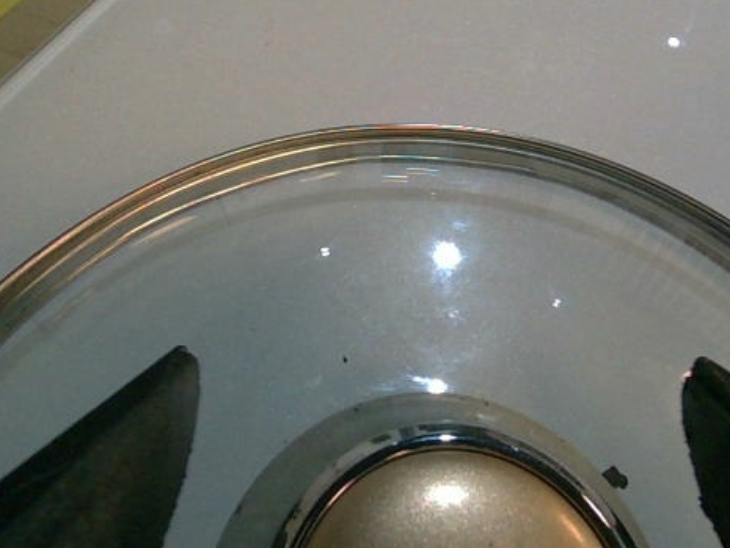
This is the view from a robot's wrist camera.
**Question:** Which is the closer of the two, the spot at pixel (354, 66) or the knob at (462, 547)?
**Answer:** The knob at (462, 547).

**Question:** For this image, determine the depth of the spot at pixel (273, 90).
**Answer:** 211 mm.

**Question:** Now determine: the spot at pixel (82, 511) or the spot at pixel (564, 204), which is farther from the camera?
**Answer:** The spot at pixel (564, 204).

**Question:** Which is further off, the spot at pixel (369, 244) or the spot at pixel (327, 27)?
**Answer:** The spot at pixel (327, 27).

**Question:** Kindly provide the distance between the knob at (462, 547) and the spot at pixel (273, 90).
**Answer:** 167 mm.

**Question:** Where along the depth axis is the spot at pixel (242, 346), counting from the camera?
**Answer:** 166 mm.

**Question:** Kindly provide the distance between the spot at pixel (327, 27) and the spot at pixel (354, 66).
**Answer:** 24 mm.

